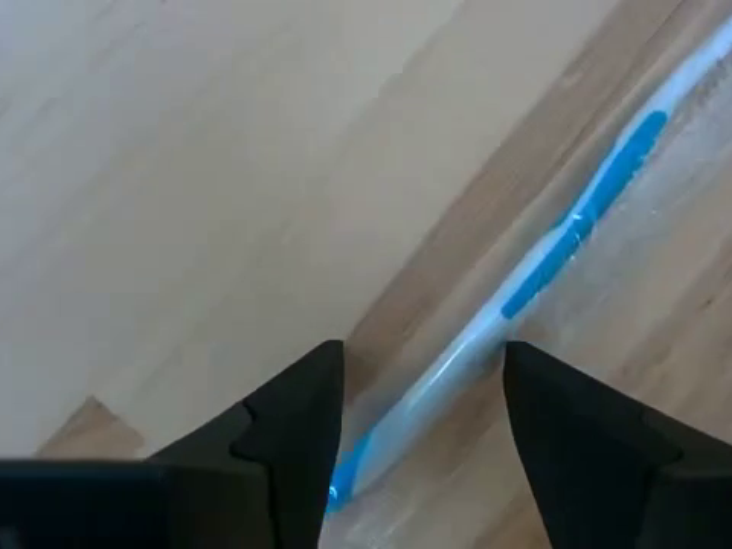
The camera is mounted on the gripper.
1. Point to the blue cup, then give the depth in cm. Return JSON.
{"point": null, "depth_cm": null}
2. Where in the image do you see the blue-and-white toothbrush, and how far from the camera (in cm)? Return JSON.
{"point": [584, 221], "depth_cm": 11.4}
